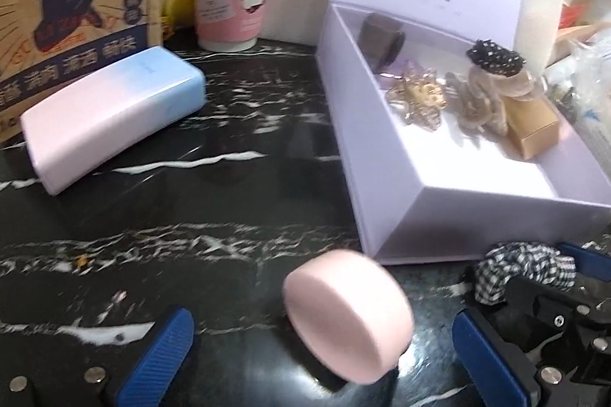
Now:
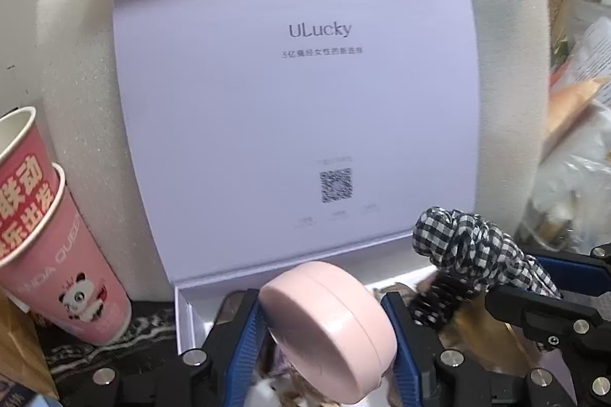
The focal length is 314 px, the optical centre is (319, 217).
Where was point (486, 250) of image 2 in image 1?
moved
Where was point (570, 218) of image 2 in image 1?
[573, 86]
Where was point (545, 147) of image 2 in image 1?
[558, 45]
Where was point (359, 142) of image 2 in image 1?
out of view
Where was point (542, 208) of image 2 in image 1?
[554, 82]
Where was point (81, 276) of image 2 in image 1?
out of view
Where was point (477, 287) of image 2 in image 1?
moved
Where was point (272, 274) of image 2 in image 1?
[394, 23]
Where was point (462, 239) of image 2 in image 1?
moved
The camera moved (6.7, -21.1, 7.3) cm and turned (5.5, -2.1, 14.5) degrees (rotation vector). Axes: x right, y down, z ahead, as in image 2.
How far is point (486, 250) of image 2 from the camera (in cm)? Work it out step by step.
Same point in image 1: it moved, so can't triangulate
Depth by eye ≈ 11.9 cm
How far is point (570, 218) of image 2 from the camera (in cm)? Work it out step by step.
Same point in image 1: (573, 86)
Lens distortion: too large to triangulate
Depth by eye ≈ 19.9 cm
